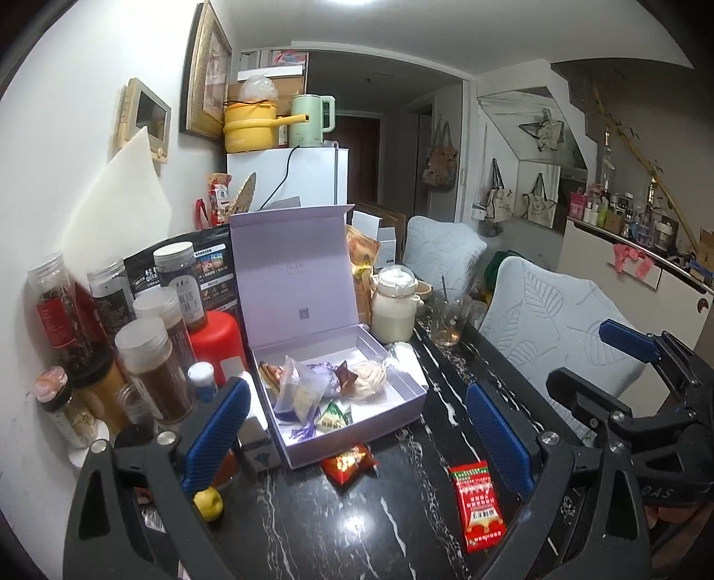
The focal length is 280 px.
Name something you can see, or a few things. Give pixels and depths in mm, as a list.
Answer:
- pale round bun (369,377): 449 mm
- lilac gift box (404,404): 372 mm
- black marbled table (402,513): 263 mm
- red-orange packet (348,464): 304 mm
- red sachet (478,504): 255 mm

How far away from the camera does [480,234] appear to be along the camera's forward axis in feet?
6.88

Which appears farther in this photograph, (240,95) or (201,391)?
(240,95)

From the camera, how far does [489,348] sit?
585 mm

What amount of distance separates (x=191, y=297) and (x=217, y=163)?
41.02 inches

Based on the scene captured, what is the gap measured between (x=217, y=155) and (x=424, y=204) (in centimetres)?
243.3

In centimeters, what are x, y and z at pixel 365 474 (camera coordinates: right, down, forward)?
(1.3, 23.5, 31.9)

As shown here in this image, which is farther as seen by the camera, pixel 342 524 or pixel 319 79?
pixel 319 79

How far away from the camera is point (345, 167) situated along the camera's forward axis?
106.7 cm

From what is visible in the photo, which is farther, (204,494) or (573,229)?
(573,229)

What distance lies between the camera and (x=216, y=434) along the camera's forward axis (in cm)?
7.6

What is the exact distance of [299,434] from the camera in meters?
0.37

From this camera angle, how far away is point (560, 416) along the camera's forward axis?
379 millimetres

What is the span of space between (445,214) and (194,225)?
2133 mm

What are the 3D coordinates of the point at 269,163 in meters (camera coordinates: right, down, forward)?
(-0.348, -0.558, 0.971)

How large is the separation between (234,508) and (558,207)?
10.414ft

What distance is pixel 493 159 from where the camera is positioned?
1845mm

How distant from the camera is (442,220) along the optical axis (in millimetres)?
2400
